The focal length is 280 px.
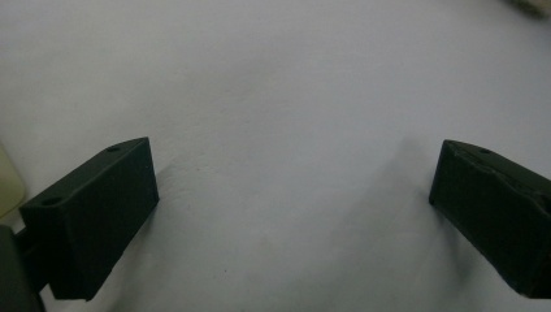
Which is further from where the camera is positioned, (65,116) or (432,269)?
(65,116)

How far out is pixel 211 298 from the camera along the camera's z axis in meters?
0.083

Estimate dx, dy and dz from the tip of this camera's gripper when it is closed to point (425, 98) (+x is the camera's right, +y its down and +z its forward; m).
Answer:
(0.051, -0.026, 0.003)

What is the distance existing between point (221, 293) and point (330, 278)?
0.033m

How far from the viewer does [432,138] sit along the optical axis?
107 mm

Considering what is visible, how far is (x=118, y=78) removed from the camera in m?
0.116

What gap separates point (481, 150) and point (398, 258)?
0.131 feet

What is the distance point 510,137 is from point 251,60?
0.351 ft

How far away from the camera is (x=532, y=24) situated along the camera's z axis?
0.442ft

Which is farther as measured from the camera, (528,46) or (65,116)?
(528,46)

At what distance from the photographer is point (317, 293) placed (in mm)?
84

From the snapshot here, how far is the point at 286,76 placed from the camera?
0.118 m

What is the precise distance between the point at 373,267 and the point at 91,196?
0.079 meters

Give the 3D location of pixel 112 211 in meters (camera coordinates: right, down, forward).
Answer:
(-0.038, 0.013, 0.066)

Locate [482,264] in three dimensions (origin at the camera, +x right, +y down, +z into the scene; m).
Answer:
(0.065, 0.034, 0.088)

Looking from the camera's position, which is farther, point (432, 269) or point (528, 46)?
point (528, 46)

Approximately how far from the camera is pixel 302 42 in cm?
12.6

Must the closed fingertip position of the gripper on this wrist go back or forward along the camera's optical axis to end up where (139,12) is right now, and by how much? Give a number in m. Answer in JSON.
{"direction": "forward", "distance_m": 0.020}

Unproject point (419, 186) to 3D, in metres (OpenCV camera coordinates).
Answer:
(0.050, 0.011, 0.098)

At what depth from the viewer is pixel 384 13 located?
0.441ft

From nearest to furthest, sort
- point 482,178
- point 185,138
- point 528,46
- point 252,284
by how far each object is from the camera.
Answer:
point 482,178 < point 252,284 < point 185,138 < point 528,46

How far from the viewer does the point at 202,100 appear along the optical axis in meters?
0.112

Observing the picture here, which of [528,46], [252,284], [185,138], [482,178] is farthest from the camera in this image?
[528,46]

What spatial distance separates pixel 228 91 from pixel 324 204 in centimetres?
5.8

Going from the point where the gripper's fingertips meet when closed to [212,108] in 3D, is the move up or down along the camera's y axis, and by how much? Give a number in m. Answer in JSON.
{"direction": "up", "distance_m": 0.021}

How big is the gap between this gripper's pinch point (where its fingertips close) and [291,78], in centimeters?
3.5

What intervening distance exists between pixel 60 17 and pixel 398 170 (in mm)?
161
